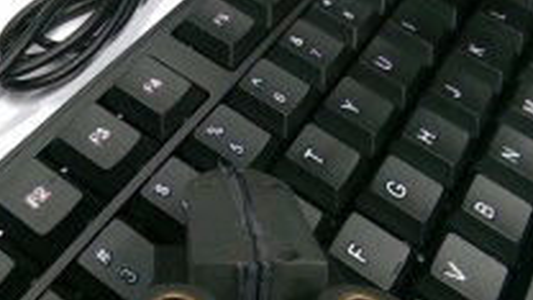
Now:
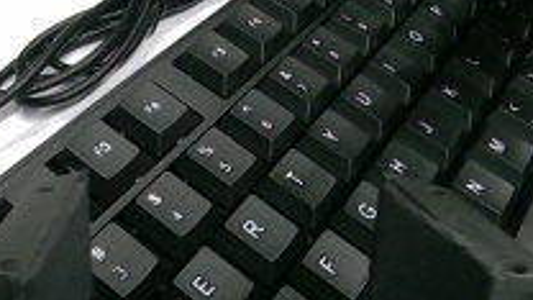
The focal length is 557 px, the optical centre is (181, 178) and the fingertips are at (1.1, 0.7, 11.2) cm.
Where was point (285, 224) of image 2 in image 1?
[307, 209]
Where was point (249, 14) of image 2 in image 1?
out of view
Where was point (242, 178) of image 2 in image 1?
[256, 159]
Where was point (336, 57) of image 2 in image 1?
[351, 18]
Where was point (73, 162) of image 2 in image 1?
[67, 153]
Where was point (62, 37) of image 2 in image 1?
[48, 10]
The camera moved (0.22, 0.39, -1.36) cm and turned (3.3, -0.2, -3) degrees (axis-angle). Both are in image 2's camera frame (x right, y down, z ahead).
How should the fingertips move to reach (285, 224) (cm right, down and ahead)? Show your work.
In image 1: (307, 209)
Lens distortion: small
Corrected for the turn = (307, 209) rotated by (-3.3, 0.2, 3) degrees = (307, 248)
Disparity in y = 248 − 224 = 24 px
Pixels from centre = 248 − 178 = 70 px
Depth = (focal length × move down − pixels from centre × move ahead) ÷ disparity = (557 × 0.39 − 70 × (-1.36)) ÷ 24 = (217.23 − (-95.2)) ÷ 24 = 312.43 ÷ 24 = 13.0 cm
Right of the camera = (x − centre x) × depth ÷ focal length = (285 − 181) × 13.0 ÷ 557 = 2.4 cm
Down from the camera = (y − centre y) × depth ÷ focal length = (224 − 178) × 13.0 ÷ 557 = 1.1 cm
Offset = (right, down, depth) − fingertips = (2.4, 1.1, 13.0) − (1.1, 0.7, 11.2) = (1.3, 0.4, 1.8) cm
If I closed now, would that point be between the fingertips? no
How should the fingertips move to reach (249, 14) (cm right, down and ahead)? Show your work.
In image 1: out of view, so can't triangulate
Depth ≈ 16.8 cm
Right of the camera = (x − centre x) × depth ÷ focal length = (249 − 181) × 16.8 ÷ 557 = 2.1 cm
Down from the camera = (y − centre y) × depth ÷ focal length = (14 − 178) × 16.8 ÷ 557 = -4.9 cm
Offset = (right, down, depth) − fingertips = (2.1, -4.9, 16.8) − (1.1, 0.7, 11.2) = (1.0, -5.6, 5.6) cm
If I closed now, would that point be between the fingertips? no
